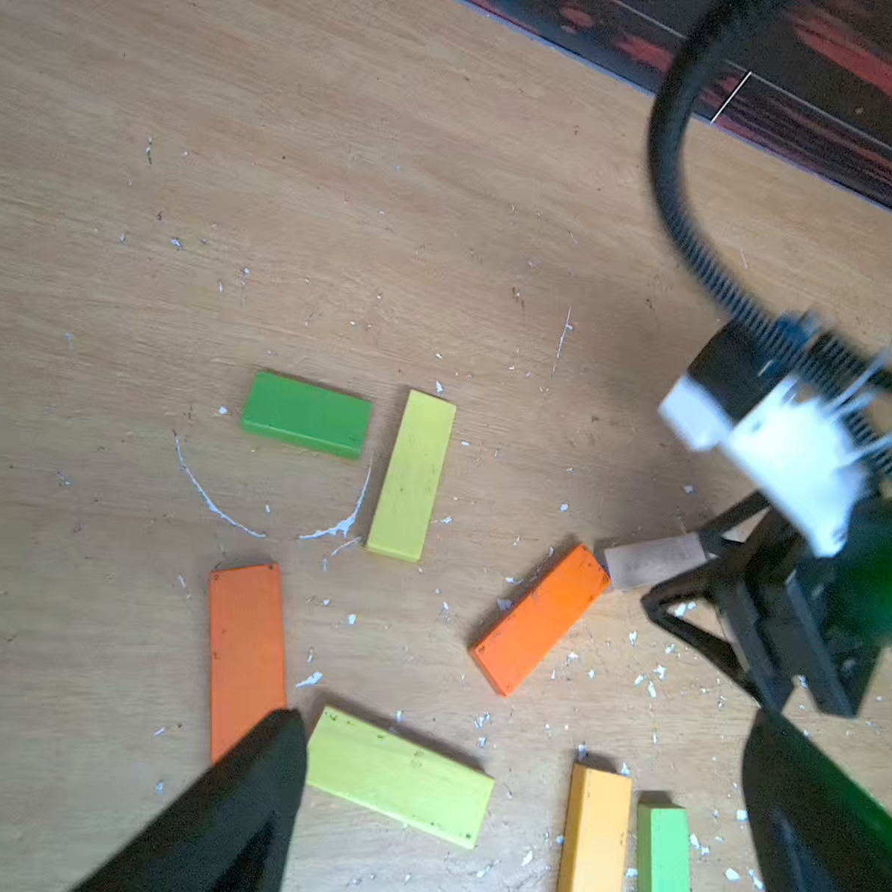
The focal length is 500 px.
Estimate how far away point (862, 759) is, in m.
0.345
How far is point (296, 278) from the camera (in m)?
0.303
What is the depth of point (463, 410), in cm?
31.7
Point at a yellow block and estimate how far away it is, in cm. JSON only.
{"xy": [412, 476], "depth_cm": 27.7}
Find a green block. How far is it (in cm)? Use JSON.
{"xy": [308, 414], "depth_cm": 26.6}
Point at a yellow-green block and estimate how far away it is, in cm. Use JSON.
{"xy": [400, 775], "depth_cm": 22.9}
